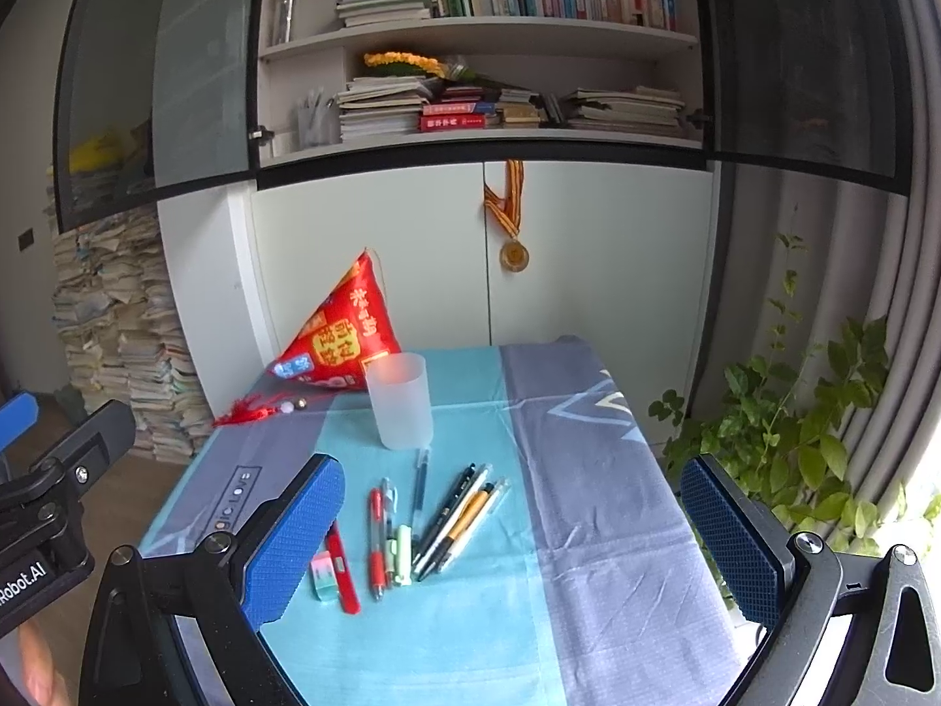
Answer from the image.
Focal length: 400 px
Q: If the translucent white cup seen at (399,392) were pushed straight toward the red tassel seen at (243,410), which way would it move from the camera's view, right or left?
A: Left.
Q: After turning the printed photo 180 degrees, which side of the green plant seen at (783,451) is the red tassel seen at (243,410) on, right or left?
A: Right.
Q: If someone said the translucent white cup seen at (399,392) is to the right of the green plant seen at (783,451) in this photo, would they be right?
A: No.
